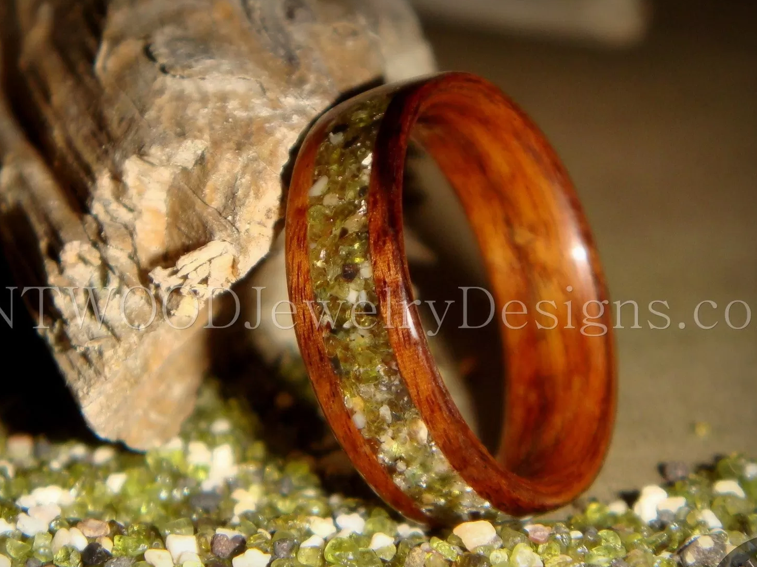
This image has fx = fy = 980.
Prompt: Tell me how far it is between the weathered wood log near <153, 129> and the point at <321, 242>.
Response: around 1 centimeter

Prompt: Along the viewing direction, how far away is the wooden ring near <388, 324>?
Response: around 4 centimeters

Prompt: what is distance between the wooden ring near <388, 324> and the point at <509, 292>
Response: around 2 centimeters

Prompt: I want to know how far the weathered wood log near <153, 129> is from the camera.
Response: around 5 centimeters

Prompt: Say the depth of the point at <509, 292>.
Response: around 6 centimeters

Prompt: If you stretched a string from the point at <541, 320> straight to the point at <210, 143>, how long would it be?
Response: around 2 centimeters

Prompt: Where along the depth axis is the point at <321, 242>, counting from the camera?
Response: around 4 centimeters

